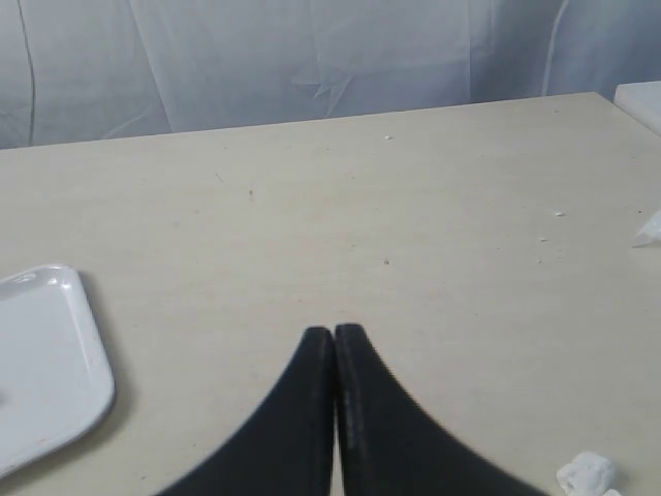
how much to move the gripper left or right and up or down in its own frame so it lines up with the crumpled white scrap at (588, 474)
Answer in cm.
12.5 centimeters right, 12.6 centimeters down
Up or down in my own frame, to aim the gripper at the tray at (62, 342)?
down
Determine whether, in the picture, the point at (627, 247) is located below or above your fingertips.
above
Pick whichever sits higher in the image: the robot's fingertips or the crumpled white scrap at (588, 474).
the robot's fingertips
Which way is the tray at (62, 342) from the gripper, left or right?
left
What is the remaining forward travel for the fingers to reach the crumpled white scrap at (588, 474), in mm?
89 millimeters
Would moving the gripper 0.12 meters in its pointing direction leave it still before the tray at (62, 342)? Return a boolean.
true
